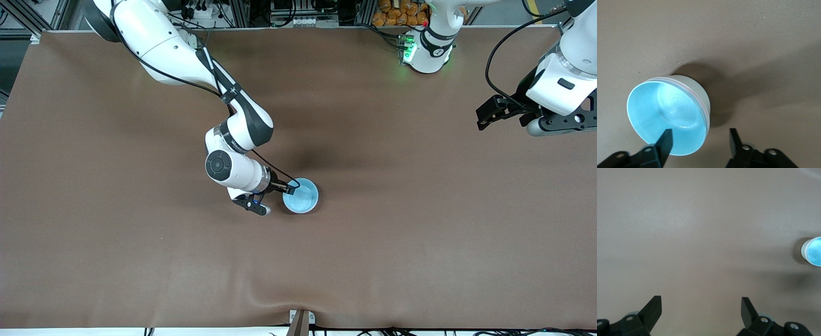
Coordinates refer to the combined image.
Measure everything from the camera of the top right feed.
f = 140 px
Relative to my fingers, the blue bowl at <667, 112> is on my left.
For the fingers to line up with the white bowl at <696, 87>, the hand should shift 8 mm left.
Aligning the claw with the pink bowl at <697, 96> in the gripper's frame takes 5 mm left and 45 mm up.
